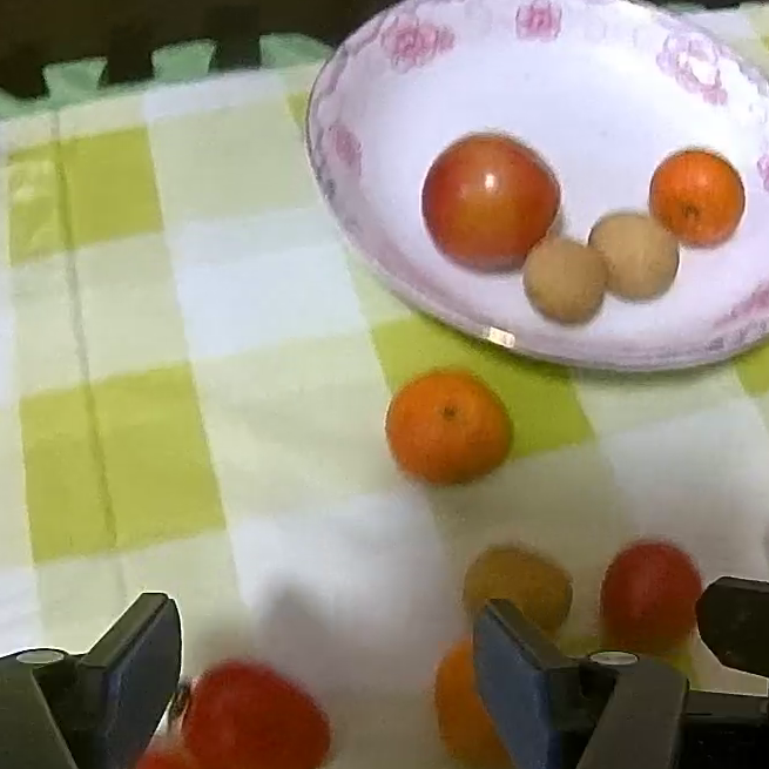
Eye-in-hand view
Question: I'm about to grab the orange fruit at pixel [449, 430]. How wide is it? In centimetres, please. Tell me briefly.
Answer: That'd be about 3.4 cm.

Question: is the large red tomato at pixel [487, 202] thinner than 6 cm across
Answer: Yes.

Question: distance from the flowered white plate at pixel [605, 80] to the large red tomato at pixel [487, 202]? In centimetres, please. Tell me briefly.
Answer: I get 12.1 cm.

